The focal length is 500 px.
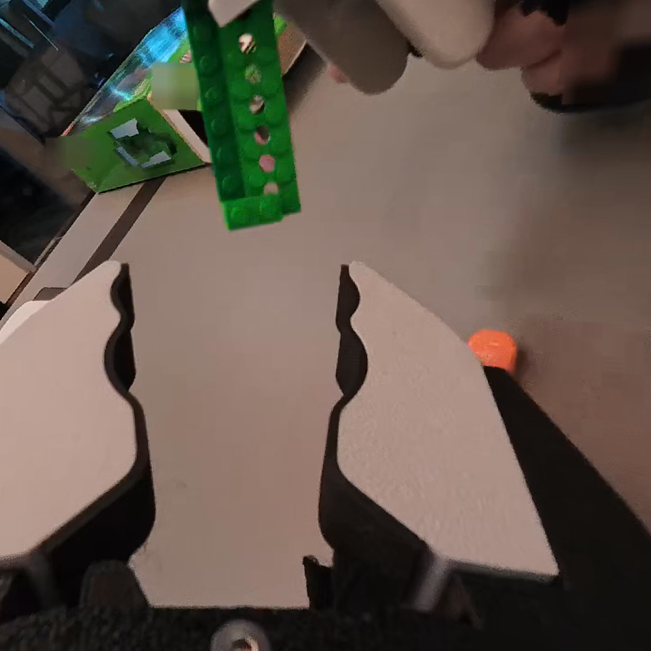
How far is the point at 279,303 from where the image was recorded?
249 millimetres

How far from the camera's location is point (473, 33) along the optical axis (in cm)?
13.2

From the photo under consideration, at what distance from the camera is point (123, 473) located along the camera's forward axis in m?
0.068

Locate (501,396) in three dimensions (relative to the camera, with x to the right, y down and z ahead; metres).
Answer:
(0.028, 0.012, 0.093)

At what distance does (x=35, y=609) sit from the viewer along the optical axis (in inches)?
2.38

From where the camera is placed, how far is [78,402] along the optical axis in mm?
78

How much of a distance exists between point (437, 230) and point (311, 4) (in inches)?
4.01

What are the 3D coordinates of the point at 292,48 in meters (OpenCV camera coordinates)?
(-0.029, -0.217, 0.383)

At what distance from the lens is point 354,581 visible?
13.5 centimetres

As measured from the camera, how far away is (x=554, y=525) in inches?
2.88

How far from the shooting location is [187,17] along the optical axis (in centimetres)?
12.1

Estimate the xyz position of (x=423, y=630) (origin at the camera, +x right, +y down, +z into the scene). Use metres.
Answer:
(0.009, 0.031, 0.055)

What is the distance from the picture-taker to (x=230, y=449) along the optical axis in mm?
210
